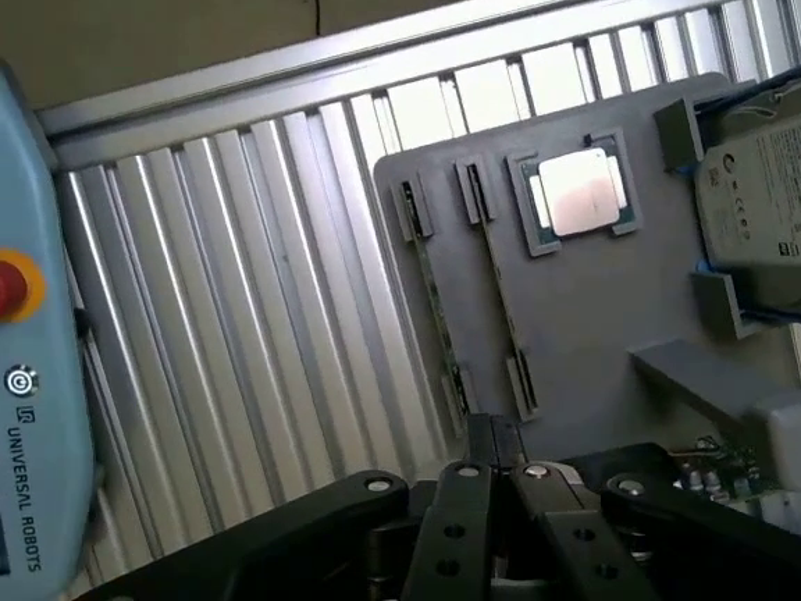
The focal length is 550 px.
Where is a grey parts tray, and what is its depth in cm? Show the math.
Position in the image: (530, 316)
Edges: (414, 325), (703, 254)
Size in the image = sqrt((703 - 414)^2 + (325 - 254)^2) = 298 px
Physical size ≈ 17.2 cm
Distance from the camera = focal length * physical size / size in the image = 550 * 17.2 / 298 = 31.7 cm
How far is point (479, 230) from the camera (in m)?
0.311
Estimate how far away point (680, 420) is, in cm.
32.1
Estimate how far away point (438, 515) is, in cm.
9.0
